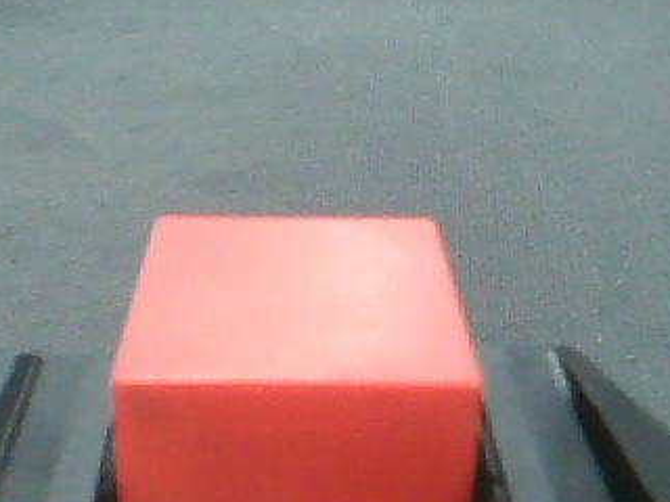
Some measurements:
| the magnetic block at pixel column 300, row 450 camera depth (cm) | 10 |
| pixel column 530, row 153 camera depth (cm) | 61 |
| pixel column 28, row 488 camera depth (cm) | 9 |
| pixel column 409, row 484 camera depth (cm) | 10 |
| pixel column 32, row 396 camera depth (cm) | 10 |
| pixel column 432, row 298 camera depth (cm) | 10 |
